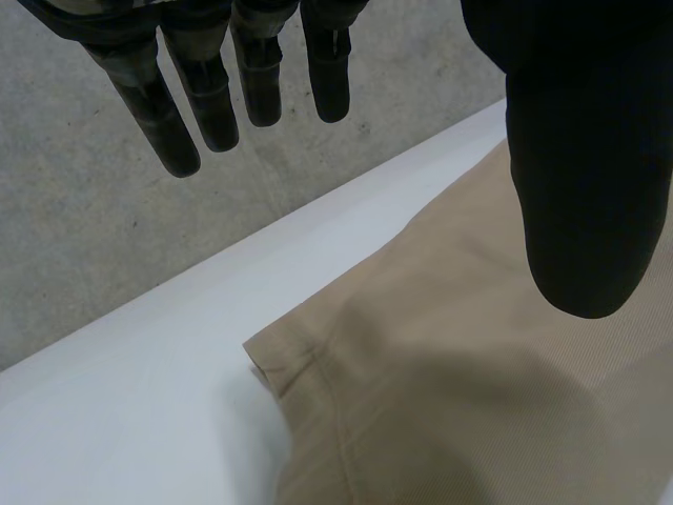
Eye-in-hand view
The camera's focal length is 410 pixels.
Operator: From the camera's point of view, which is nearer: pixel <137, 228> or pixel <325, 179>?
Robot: pixel <137, 228>
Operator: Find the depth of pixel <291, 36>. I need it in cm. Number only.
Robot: 67
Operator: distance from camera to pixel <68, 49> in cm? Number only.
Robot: 55
